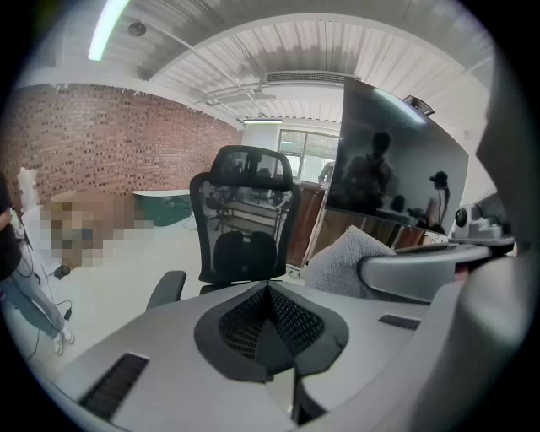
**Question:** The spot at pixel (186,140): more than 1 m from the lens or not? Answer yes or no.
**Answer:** yes

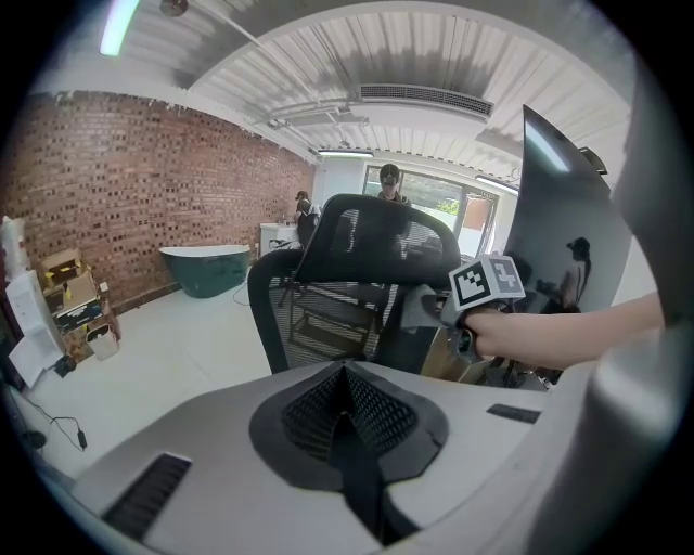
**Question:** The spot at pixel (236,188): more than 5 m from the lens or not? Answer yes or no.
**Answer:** no

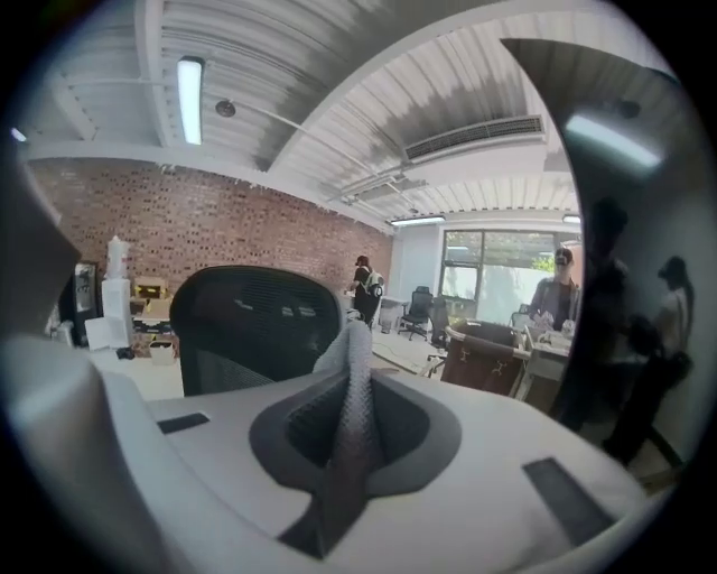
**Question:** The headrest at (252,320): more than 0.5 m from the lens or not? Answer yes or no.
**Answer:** no

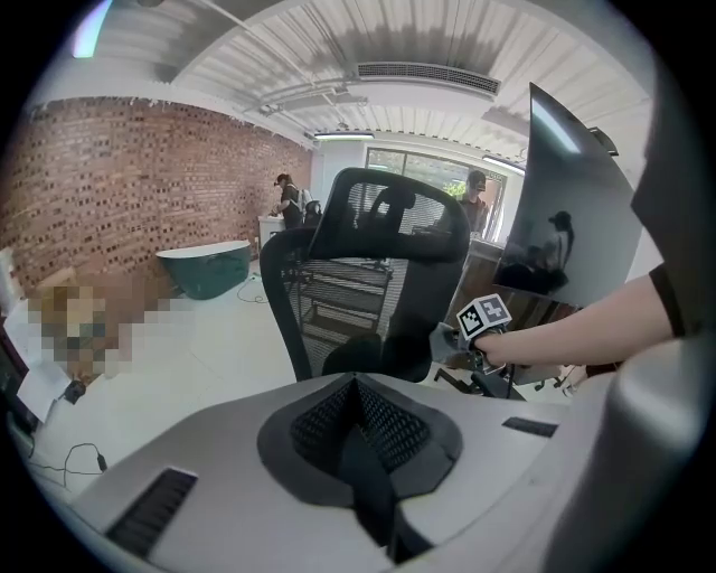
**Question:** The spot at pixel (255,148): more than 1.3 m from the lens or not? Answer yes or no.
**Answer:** yes

